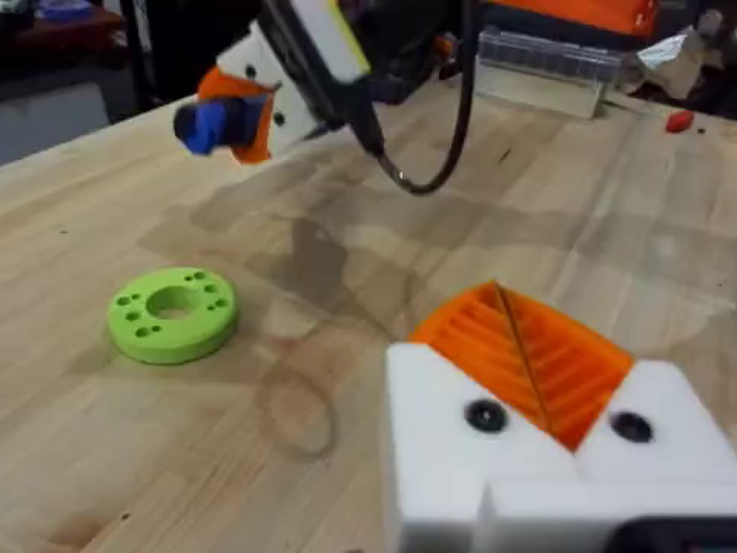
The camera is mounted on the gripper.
farther from lens, point (117, 493) or point (418, 57): point (418, 57)
camera range to point (306, 523): 11.6in
larger camera distance point (684, 512) or point (478, 426): point (478, 426)
shallower of point (667, 423) and point (496, 260): point (667, 423)
dist point (117, 493) to point (478, 426): 10.3in
